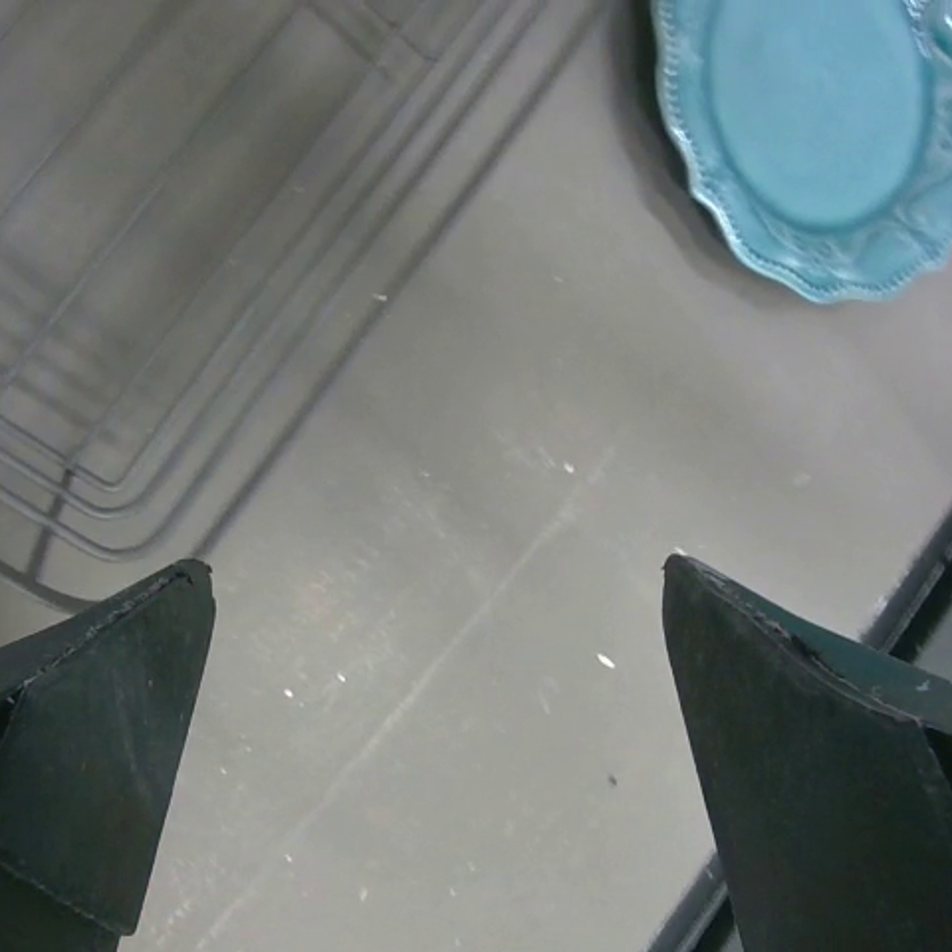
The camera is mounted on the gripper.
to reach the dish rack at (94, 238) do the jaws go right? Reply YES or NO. NO
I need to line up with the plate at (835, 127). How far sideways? 0.191 metres to the right.
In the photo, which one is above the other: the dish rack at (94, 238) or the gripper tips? The dish rack at (94, 238).
